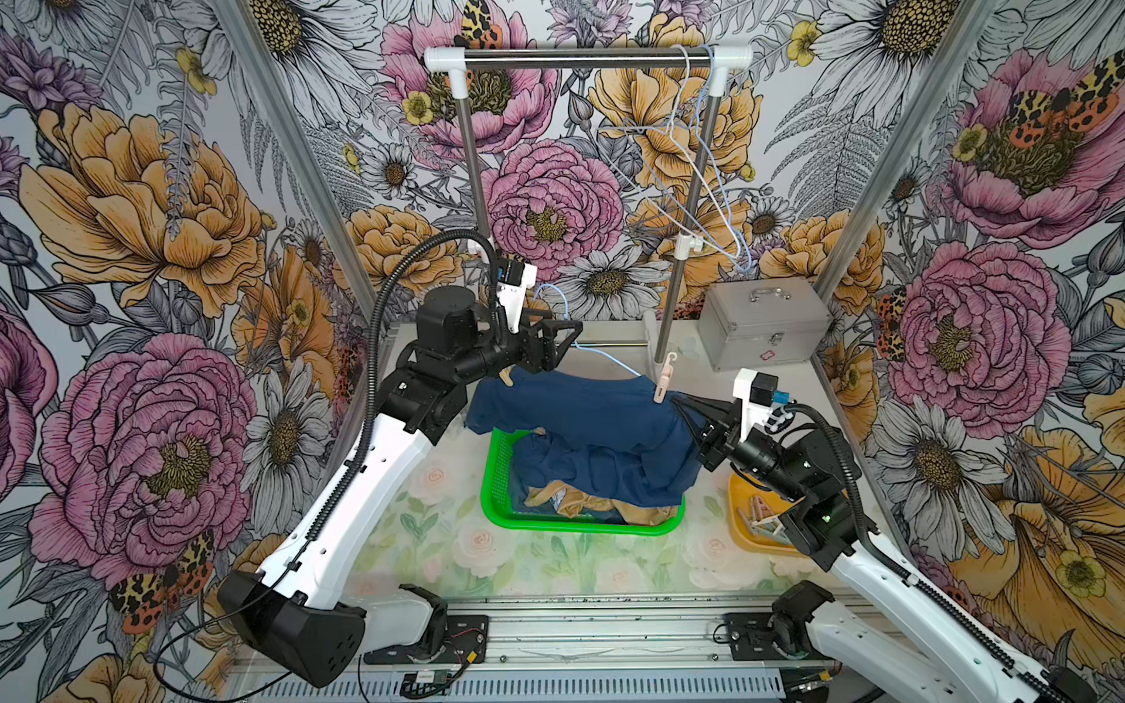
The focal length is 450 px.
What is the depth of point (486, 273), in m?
0.546
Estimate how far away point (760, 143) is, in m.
0.908
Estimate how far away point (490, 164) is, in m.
0.938
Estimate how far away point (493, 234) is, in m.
1.059
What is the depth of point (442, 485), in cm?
93.7
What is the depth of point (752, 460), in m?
0.585
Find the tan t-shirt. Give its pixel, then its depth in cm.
(569, 504), 80.4 cm
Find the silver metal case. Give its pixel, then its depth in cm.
(773, 330), 104.9 cm
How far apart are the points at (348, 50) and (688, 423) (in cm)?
85.8
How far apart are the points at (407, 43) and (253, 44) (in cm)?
25.0
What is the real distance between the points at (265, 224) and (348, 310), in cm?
32.2
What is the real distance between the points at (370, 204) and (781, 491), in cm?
99.2
